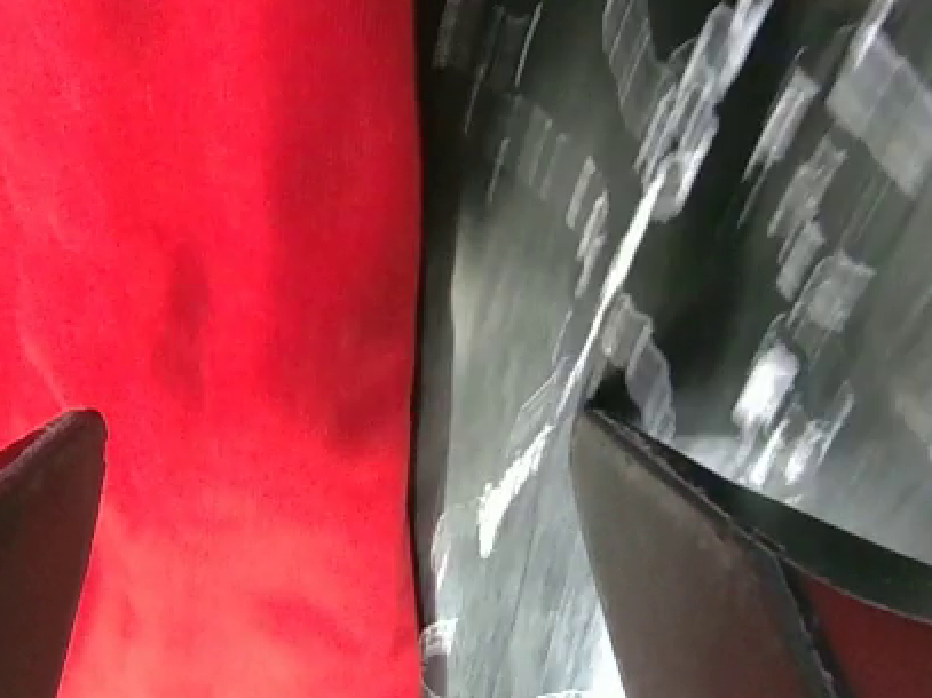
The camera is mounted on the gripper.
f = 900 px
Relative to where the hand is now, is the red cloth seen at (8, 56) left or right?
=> Going by the photo, left.
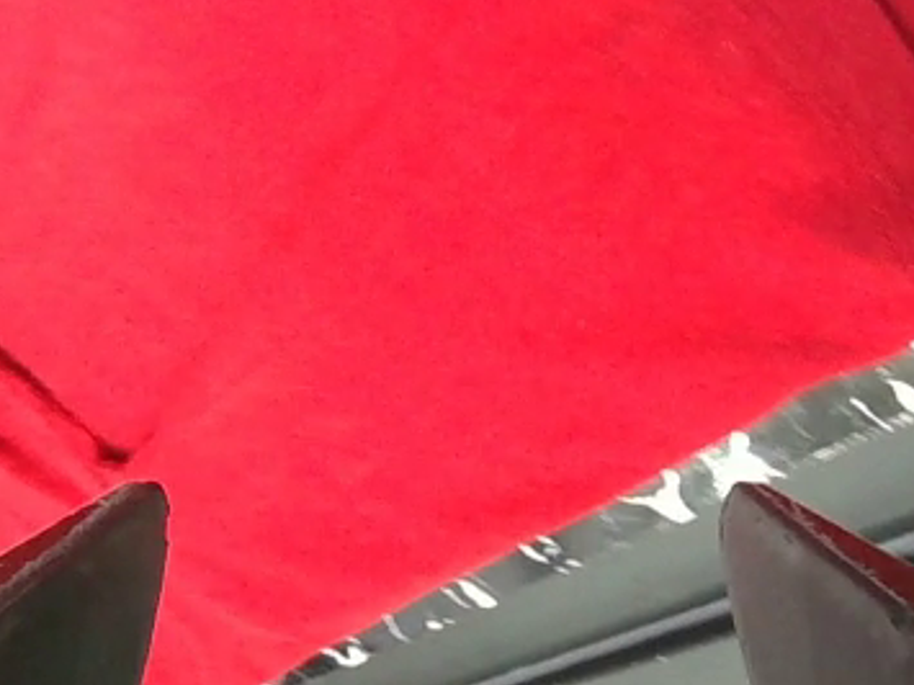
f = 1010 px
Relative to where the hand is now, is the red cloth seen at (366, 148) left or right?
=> Going by the photo, left.
